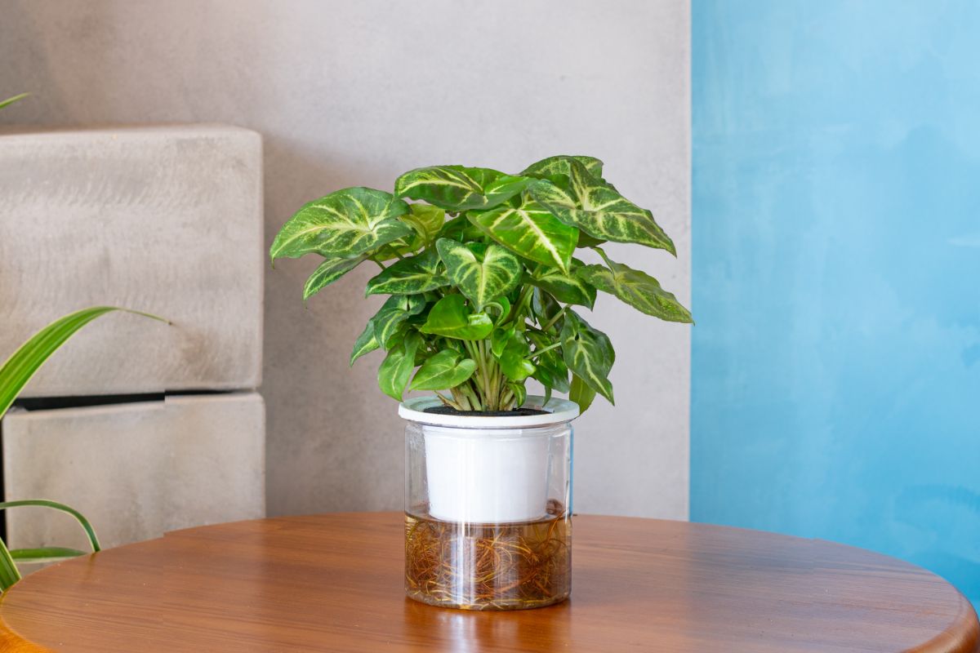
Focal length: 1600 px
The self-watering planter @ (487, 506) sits 1.082 m from the camera.
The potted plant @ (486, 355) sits 1.111 m from the camera.
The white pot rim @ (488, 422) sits 1.084 m from the camera.
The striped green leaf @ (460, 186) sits 1.069 m from the camera.
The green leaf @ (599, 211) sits 1.053 m from the camera.
